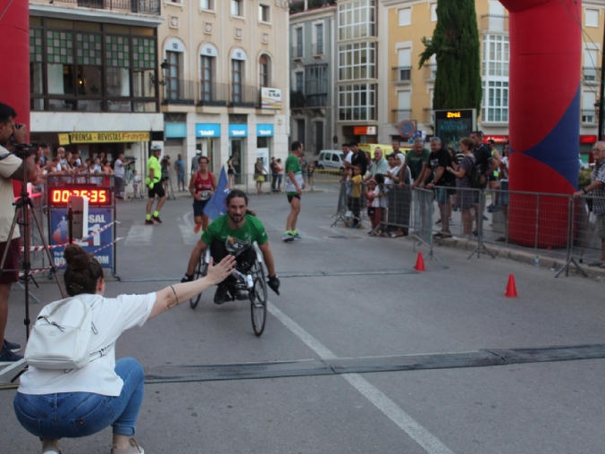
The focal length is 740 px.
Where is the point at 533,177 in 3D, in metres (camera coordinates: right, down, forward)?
(3.95, -0.85, 12.78)

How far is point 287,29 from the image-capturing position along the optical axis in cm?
4621

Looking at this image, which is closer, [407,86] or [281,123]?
[281,123]

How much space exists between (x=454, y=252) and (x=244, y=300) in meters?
6.08

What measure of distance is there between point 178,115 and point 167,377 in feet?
117

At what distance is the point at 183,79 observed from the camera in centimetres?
4009

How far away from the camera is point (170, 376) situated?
5.89 meters

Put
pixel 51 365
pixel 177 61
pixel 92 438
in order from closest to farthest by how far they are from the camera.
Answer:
1. pixel 51 365
2. pixel 92 438
3. pixel 177 61

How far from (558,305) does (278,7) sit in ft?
130

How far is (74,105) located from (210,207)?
89.2 ft

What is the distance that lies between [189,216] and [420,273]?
1125 cm

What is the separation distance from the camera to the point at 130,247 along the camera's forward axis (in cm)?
1397

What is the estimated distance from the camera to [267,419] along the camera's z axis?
4.97 metres

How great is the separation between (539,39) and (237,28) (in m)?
32.5

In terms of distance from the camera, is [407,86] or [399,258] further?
[407,86]

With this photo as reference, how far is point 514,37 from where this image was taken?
510 inches

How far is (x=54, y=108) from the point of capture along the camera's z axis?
110 ft

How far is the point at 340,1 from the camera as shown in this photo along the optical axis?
60.9m

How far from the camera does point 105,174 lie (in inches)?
429

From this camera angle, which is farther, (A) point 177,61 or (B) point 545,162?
(A) point 177,61

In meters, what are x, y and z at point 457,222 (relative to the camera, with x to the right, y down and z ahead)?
(2.98, -0.09, 14.36)

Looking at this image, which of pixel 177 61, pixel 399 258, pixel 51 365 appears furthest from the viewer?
pixel 177 61

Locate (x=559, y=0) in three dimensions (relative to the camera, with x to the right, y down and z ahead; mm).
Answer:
(4253, -3744, 12349)
